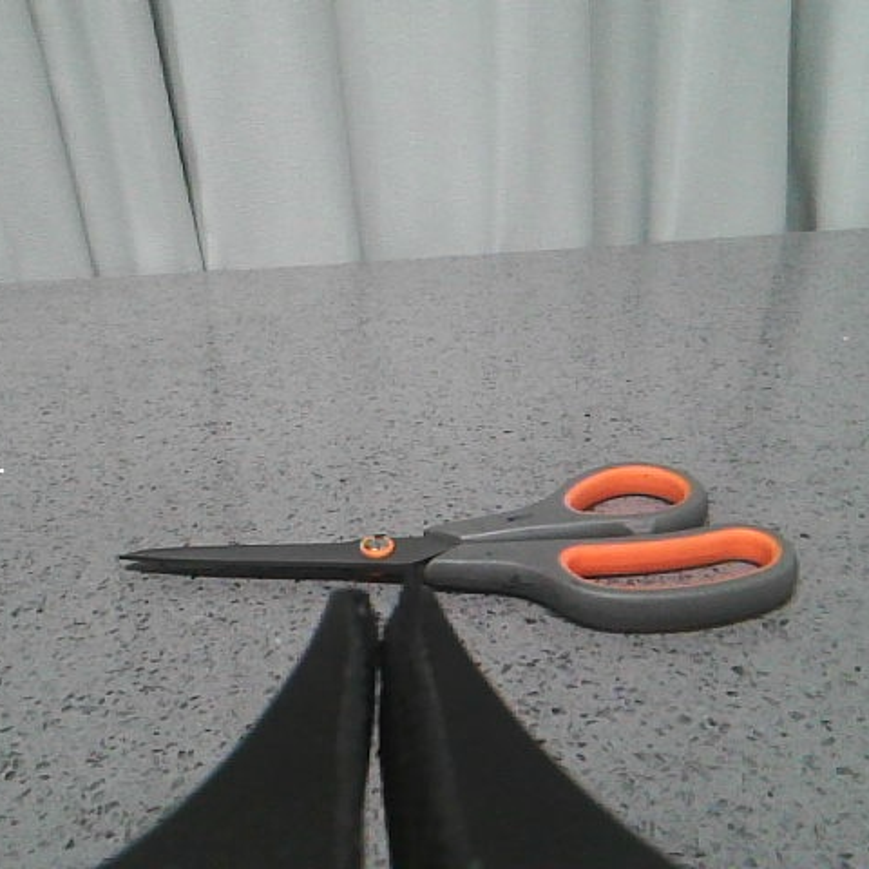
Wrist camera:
Q1. Compute the distance along the gripper's forward axis from the finger tips to the scissors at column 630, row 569.
A1. 13.2 cm

